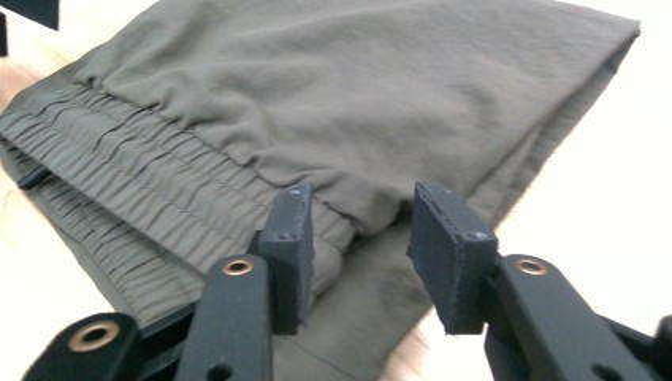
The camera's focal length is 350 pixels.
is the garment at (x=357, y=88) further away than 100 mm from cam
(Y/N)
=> Y
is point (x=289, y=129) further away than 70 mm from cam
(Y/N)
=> Y
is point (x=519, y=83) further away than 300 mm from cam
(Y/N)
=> N
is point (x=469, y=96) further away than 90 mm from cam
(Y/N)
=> Y
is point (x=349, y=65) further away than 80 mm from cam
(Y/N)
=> Y
